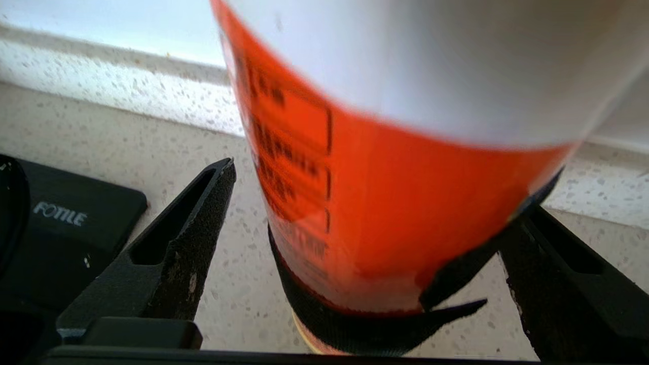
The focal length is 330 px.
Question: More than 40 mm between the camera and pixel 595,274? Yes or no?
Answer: Yes.

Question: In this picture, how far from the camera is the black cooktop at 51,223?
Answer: Approx. 175 mm.

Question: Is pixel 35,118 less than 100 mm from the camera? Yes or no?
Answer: No.

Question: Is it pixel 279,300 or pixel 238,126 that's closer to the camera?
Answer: Pixel 279,300.

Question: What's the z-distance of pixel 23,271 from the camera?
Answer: Approx. 161 mm.

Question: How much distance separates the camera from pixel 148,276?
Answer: Approx. 64 mm.

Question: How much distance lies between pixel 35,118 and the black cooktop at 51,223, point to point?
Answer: Approx. 95 mm.

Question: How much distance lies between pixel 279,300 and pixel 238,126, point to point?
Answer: Approx. 109 mm.

